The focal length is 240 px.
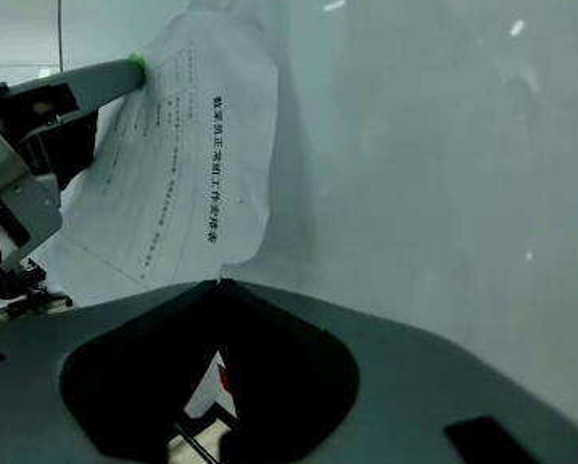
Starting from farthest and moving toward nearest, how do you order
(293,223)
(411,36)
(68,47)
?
(68,47), (293,223), (411,36)

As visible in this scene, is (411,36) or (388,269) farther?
(388,269)

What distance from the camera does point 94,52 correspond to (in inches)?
7.57

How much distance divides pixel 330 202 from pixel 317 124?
3.1 centimetres

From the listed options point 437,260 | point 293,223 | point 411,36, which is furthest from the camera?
point 293,223

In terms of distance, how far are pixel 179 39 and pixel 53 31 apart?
308.7 centimetres

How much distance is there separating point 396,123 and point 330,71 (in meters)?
0.030

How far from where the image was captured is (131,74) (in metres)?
0.127

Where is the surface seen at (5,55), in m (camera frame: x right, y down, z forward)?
(-2.584, -1.490, 0.846)

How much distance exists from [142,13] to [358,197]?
0.214m

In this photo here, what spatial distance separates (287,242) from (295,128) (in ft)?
0.173

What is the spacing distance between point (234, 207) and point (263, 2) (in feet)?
0.369

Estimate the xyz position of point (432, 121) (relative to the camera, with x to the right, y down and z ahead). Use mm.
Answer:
(47, -31, 71)

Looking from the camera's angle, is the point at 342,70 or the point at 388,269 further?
the point at 388,269

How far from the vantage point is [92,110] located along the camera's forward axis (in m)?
0.113

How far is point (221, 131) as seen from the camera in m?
0.124

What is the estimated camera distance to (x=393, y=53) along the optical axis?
67 mm

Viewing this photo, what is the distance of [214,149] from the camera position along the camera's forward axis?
0.128 metres

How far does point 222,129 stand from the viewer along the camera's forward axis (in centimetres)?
12.3

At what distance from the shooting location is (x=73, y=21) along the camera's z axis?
220mm

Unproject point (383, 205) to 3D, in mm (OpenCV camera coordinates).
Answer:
(34, -8, 90)

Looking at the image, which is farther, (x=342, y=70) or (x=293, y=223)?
(x=293, y=223)

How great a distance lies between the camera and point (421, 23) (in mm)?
58
